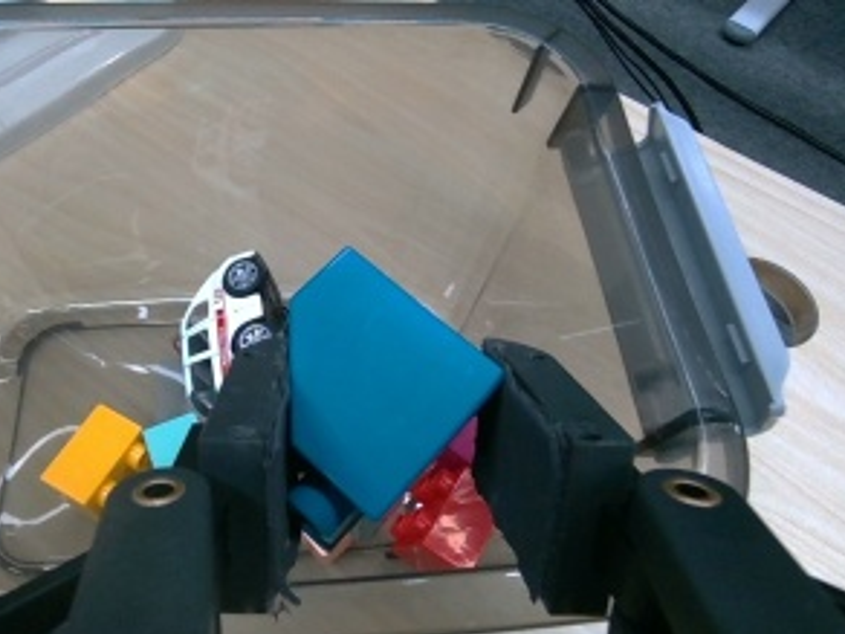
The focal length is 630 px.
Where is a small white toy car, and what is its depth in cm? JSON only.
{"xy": [235, 311], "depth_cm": 22.7}
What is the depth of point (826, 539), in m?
0.24
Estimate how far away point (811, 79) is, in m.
1.34
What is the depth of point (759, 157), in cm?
123.4
